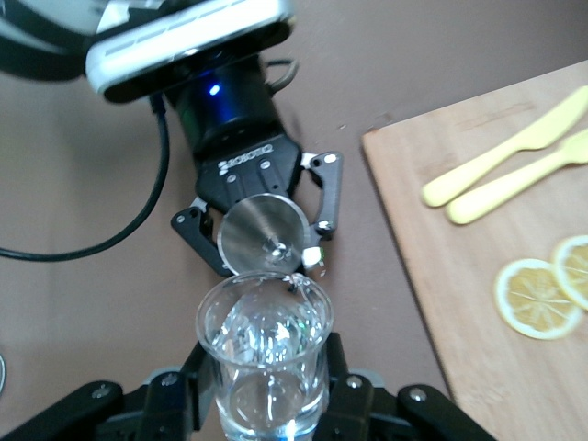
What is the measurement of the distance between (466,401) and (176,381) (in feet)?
0.754

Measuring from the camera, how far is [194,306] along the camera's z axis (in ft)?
1.105

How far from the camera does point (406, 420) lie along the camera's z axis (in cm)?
10.2

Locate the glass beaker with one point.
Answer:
[265, 358]

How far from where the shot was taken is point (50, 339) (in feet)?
1.170

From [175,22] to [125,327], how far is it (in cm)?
28.2

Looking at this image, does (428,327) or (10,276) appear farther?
(10,276)

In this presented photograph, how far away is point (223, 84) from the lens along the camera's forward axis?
209 mm

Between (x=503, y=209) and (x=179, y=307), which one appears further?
(x=179, y=307)

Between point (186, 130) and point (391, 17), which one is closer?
point (186, 130)

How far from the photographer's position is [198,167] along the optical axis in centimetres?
23.3

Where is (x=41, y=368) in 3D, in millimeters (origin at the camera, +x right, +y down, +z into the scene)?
(-252, 145, 348)

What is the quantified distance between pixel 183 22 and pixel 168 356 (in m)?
0.276

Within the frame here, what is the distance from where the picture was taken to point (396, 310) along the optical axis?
0.987 ft

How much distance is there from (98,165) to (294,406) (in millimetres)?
385

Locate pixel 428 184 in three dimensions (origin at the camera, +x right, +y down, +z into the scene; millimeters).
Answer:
(113, -32, 303)

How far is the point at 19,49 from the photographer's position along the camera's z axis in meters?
0.210

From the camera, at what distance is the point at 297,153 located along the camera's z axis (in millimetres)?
223
